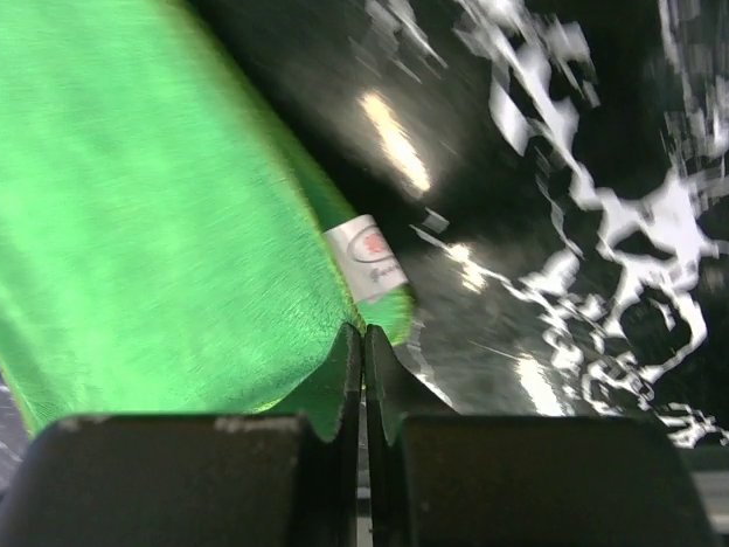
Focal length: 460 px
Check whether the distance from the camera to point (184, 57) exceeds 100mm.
Yep
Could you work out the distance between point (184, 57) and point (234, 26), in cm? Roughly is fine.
2cm
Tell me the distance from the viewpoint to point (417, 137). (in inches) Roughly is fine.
6in
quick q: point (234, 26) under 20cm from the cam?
Yep
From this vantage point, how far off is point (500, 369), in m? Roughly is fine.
0.18m
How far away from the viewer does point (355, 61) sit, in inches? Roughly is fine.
5in
